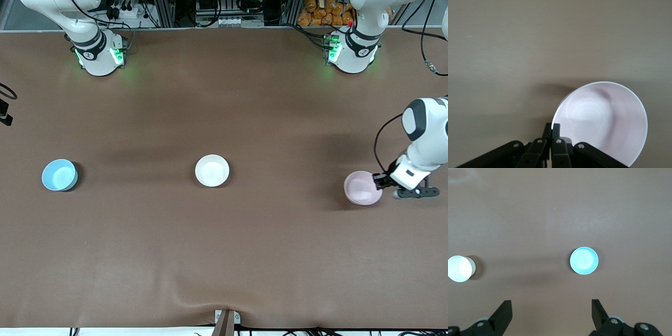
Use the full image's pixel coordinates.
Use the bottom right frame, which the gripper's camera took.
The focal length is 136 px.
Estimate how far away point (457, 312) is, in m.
0.663
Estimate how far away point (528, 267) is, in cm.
62.8
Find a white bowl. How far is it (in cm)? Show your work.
Position in the image: (460, 268)
Edges: (462, 256), (462, 281)
Apparent size = 281 − 256 = 25 px
Real size ≈ 11.2 cm
Distance from the camera = focal length × real size / apparent size = 136 × 11.2 / 25 = 60.9 cm
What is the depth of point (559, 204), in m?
0.592
